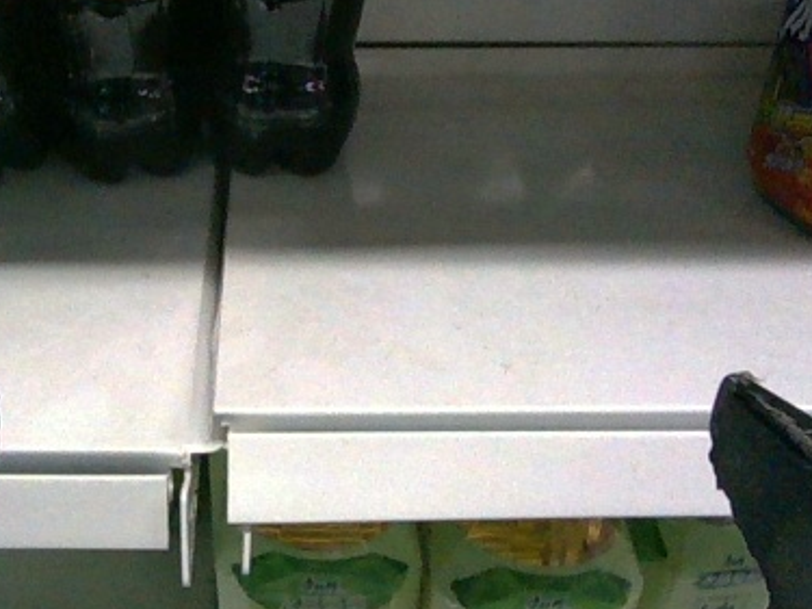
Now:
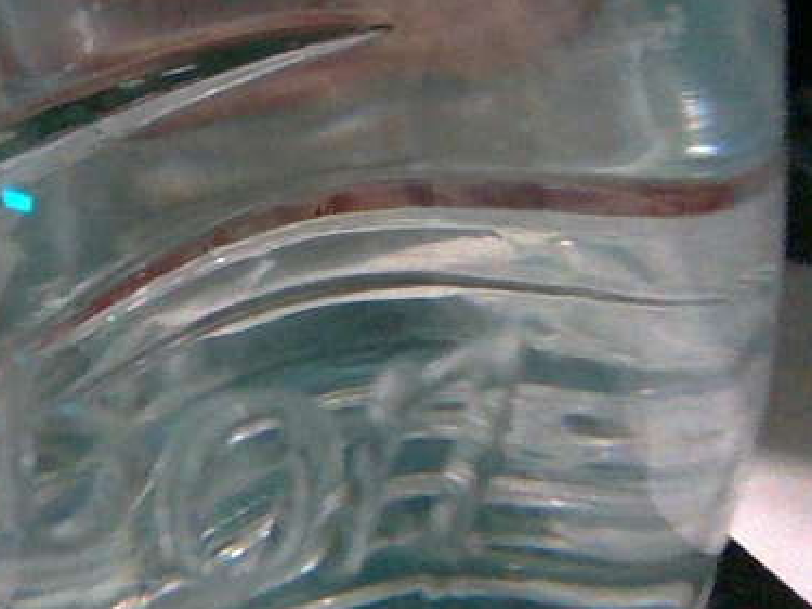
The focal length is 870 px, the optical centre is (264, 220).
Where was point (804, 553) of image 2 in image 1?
[81, 286]
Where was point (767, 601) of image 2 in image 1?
on the gripper
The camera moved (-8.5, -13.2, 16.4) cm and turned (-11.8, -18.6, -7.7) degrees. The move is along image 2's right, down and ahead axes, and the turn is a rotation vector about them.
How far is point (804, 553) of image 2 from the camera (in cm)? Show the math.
In image 1: (81, 286)
Lens distortion: small
Corrected for the turn = (81, 286) rotated by (11.8, 18.6, 7.7) degrees = (371, 99)
Parallax in y = 99 − 553 = -454 px
Pixels from centre = 99 − 220 = -121 px
Depth = (focal length × move down − pixels from centre × move ahead) / parallax = (870 × (-13.2) − (-121) × 16.4) / (-454) = (-11484 − (-1984.4)) / (-454) = -9499.6 / (-454) = 20.9 cm
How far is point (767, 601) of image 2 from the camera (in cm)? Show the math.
In image 1: it moves with the camera, so can't triangulate
Estimated depth ≈ 6.8 cm
